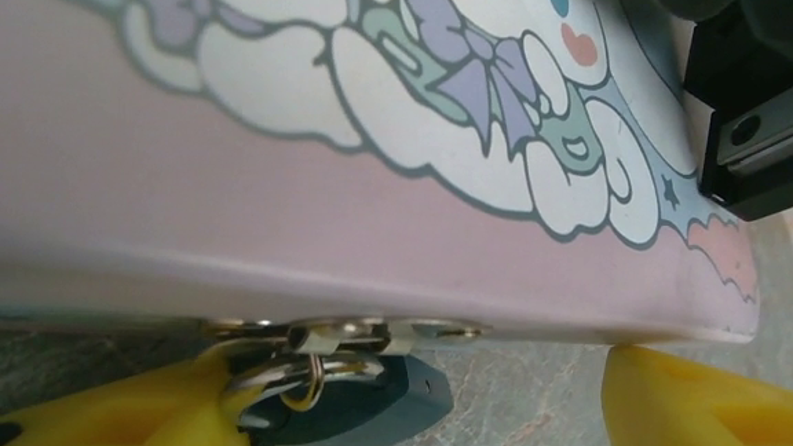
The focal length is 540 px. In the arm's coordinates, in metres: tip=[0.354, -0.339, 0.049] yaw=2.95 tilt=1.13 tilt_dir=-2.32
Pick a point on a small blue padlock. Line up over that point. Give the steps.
Small blue padlock: at (364, 397)
Going straight down, the gripper lands at: (440, 371)
Error right in the picture ≈ -0.016 m
Error up in the picture ≈ -0.004 m
Picture right, in the arm's axes = (cos(yaw), sin(yaw)) = (cos(2.95), sin(2.95)) = (-0.982, 0.190)
Picture up, in the arm's axes = (-sin(yaw), cos(yaw)) = (-0.190, -0.982)
Move = error right · picture right + error up · picture up = -0.016 · (-0.982, 0.190) + (-0.004) · (-0.190, -0.982) = (0.016, 0.001) m
Goal = tip + move = (0.354, -0.339) + (0.016, 0.001) = (0.370, -0.338) m
Distance to move = √(0.016² + 0.001²) = 0.016 m
Lined up before moving (within 0.02 m)? 0.016 < 0.02, so yes
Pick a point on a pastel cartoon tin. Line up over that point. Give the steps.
Pastel cartoon tin: at (276, 183)
Going straight down, the gripper lands at: (440, 371)
Error right in the picture ≈ -0.057 m
Error up in the picture ≈ 0.006 m
Picture right, in the arm's axes = (cos(yaw), sin(yaw)) = (cos(2.95), sin(2.95)) = (-0.982, 0.190)
Picture up, in the arm's axes = (-sin(yaw), cos(yaw)) = (-0.190, -0.982)
Move = error right · picture right + error up · picture up = -0.057 · (-0.982, 0.190) + 0.006 · (-0.190, -0.982) = (0.055, -0.017) m
Goal = tip + move = (0.354, -0.339) + (0.055, -0.017) = (0.409, -0.356) m
Distance to move = √(0.055² + (-0.017)²) = 0.058 m
Lined up before moving (within 0.02 m)? 0.058 ≥ 0.02, so no
